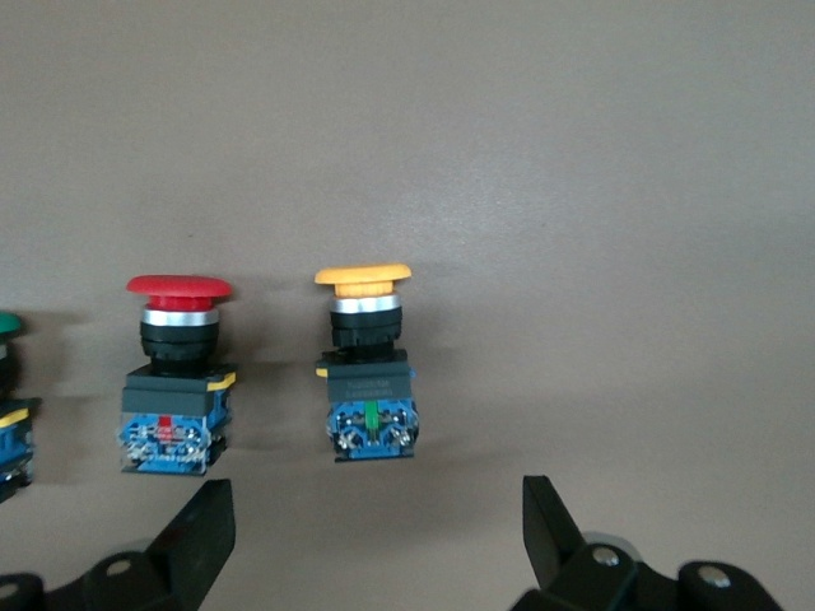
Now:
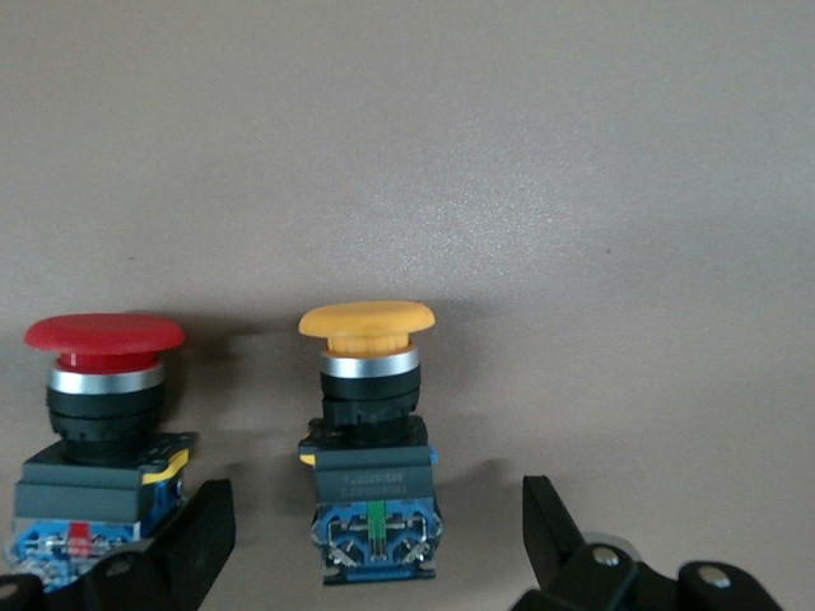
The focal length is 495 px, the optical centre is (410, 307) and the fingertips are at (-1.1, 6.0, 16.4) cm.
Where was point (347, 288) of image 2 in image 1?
[348, 255]
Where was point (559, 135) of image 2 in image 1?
[505, 139]
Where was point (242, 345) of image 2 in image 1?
[272, 297]
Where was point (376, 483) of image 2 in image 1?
[371, 387]
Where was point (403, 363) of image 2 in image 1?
[388, 303]
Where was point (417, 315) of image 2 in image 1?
[397, 268]
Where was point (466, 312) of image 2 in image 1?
[437, 272]
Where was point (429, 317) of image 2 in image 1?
[407, 270]
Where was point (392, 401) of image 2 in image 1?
[381, 329]
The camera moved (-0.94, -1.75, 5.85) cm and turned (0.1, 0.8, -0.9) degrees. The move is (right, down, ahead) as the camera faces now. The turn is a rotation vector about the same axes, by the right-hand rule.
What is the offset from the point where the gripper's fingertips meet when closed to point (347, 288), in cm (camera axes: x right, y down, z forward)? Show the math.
Same point in image 1: (348, 255)
Lens distortion: small
Without the rotation = (348, 255) rotated by (-0.1, -0.8, 0.9) degrees = (342, 255)
Disparity in y = 255 - 288 = -33 px
Pixels from centre = 255 - 307 = -52 px
Depth = (focal length * move down - pixels from centre * move ahead) / disparity = (495 * (-1.75) - (-52) * 5.85) / (-33) = (-866.25 - (-304.2)) / (-33) = -562.05 / (-33) = 17.0 cm
Right of the camera = (x - centre x) * depth / focal length = (347 - 410) * 17.0 / 495 = -2.2 cm
Down from the camera = (y - centre y) * depth / focal length = (288 - 307) * 17.0 / 495 = -0.7 cm
From the fingertips = (right, down, depth) - fingertips = (-2.2, -0.7, 17.0) - (-1.1, 6.0, 16.4) = (-1.1, -6.7, 0.6) cm
If I closed now, would that point be between the fingertips? no
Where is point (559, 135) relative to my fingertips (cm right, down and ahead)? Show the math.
Same point in image 1: (505, 139)
Lens distortion: small
Without the rotation = (505, 139) rotated by (-0.1, -0.8, 0.9) degrees = (500, 142)
Disparity in x = 500 - 559 = -59 px
Pixels from centre = 500 - 410 = 90 px
Depth = (focal length * move right - pixels from centre * move ahead) / disparity = (495 * (-0.94) - 90 * 5.85) / (-59) = (-465.3 - 526.5) / (-59) = -991.8 / (-59) = 16.8 cm
Right of the camera = (x - centre x) * depth / focal length = (559 - 410) * 16.8 / 495 = 5.1 cm
Down from the camera = (y - centre y) * depth / focal length = (135 - 307) * 16.8 / 495 = -5.8 cm
From the fingertips = (right, down, depth) - fingertips = (5.1, -5.8, 16.8) - (-1.1, 6.0, 16.4) = (6.2, -11.8, 0.4) cm
If I closed now, would that point be between the fingertips? no
